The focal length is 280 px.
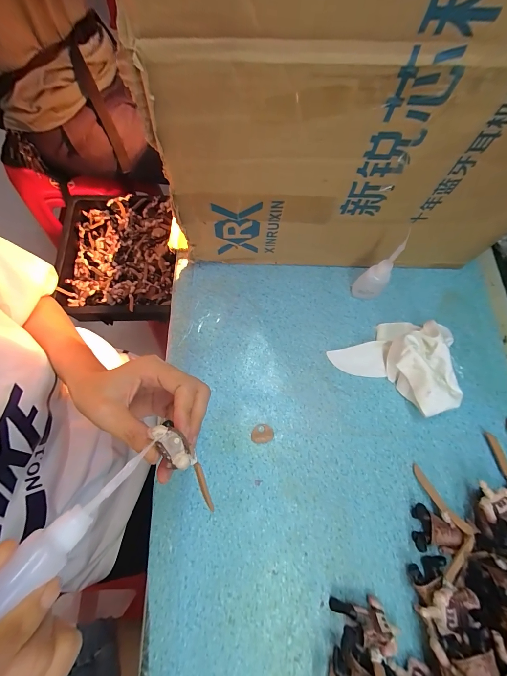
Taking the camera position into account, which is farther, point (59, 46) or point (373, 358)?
point (59, 46)

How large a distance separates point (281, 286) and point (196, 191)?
161mm

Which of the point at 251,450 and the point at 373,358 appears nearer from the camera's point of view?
the point at 251,450

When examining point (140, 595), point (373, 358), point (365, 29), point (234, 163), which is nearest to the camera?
point (365, 29)

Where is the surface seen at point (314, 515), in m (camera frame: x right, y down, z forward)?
(0.062, 0.183, 0.285)

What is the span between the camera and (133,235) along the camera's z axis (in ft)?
2.242

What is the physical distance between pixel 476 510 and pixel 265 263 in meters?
0.357

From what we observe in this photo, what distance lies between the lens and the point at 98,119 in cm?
60.9

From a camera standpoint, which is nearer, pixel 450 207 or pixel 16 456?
pixel 16 456

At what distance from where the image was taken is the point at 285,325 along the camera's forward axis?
0.354 meters

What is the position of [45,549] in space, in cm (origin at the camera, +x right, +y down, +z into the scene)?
(-9.9, 10.0, 13.0)

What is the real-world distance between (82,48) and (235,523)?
0.863 metres

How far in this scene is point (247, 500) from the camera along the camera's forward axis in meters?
0.287

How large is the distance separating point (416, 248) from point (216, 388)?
295mm

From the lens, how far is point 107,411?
7.94 inches

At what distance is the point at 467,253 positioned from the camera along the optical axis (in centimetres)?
35.6

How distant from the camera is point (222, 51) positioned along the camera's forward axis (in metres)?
0.166

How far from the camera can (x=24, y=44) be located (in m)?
0.503

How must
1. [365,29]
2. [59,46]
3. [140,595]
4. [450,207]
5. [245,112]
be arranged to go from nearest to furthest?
[365,29], [245,112], [450,207], [59,46], [140,595]

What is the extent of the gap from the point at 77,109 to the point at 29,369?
62.9cm

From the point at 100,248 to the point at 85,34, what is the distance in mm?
422

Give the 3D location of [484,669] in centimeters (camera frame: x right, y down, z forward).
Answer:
(17.1, 24.7, 20.6)

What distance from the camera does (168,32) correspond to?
6.21 inches
